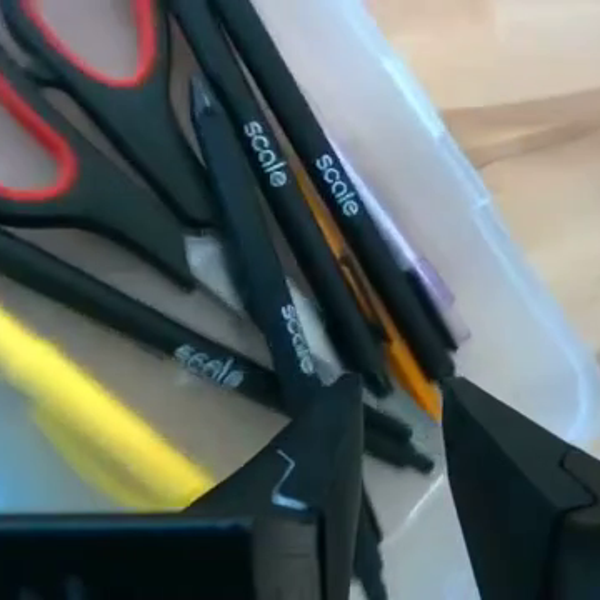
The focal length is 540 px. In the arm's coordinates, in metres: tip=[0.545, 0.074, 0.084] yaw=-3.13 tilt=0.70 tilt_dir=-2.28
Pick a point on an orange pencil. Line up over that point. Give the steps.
Orange pencil: pixel (405, 364)
Spot straight below the gripper: (294, 397)
Error right in the picture: about 0.030 m
Error up in the picture: about 0.010 m
Picture right, in the arm's axes = (cos(yaw), sin(yaw)) = (cos(-3.13), sin(-3.13)) = (-1.000, -0.012)
Picture up, in the arm's axes = (-sin(yaw), cos(yaw)) = (0.012, -1.000)
Move = error right * picture right + error up * picture up = 0.030 * (-1.000, -0.012) + 0.010 * (0.012, -1.000) = (-0.030, -0.010) m
New position = tip + move = (0.545, 0.074) + (-0.030, -0.010) = (0.515, 0.064) m
Distance to move = sqrt((-0.030)^2 + (-0.010)^2) = 0.032 m
Lined up already (within 0.02 m)? 0.032 >= 0.02, so no
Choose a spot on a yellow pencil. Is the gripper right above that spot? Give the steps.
Yellow pencil: pixel (19, 360)
Spot straight below the gripper: (294, 397)
Error right in the picture: about -0.070 m
Error up in the picture: about 0.008 m
Picture right, in the arm's axes = (cos(yaw), sin(yaw)) = (cos(-3.13), sin(-3.13)) = (-1.000, -0.012)
Picture up, in the arm's axes = (-sin(yaw), cos(yaw)) = (0.012, -1.000)
Move = error right * picture right + error up * picture up = -0.070 * (-1.000, -0.012) + 0.008 * (0.012, -1.000) = (0.070, -0.007) m
New position = tip + move = (0.545, 0.074) + (0.070, -0.007) = (0.615, 0.067) m
Distance to move = sqrt(0.070^2 + (-0.007)^2) = 0.070 m
Lined up (within 0.02 m)? 0.070 >= 0.02, so no
